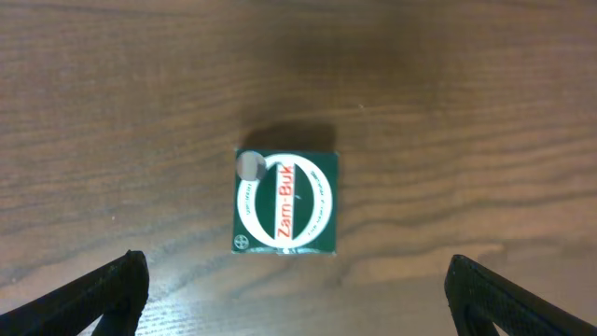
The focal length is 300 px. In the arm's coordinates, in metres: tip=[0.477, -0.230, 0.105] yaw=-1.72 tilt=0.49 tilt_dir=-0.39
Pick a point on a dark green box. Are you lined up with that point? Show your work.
Dark green box: at (284, 203)
Spot straight below the gripper: (278, 231)
Gap right in the picture ≈ 0.004 m
Gap up in the picture ≈ 0.016 m
Picture right, in the arm's axes = (cos(yaw), sin(yaw)) = (cos(-1.72), sin(-1.72)) = (-0.149, -0.989)
Picture up, in the arm's axes = (-sin(yaw), cos(yaw)) = (0.989, -0.149)
Move = gap right × picture right + gap up × picture up = 0.004 × (-0.149, -0.989) + 0.016 × (0.989, -0.149) = (0.015, -0.006) m
Target = tip + move = (0.477, -0.230) + (0.015, -0.006) = (0.492, -0.236) m
Distance to move = √(0.015² + (-0.006)²) = 0.016 m
Lined up (within 0.02 m)? 0.016 < 0.02, so yes
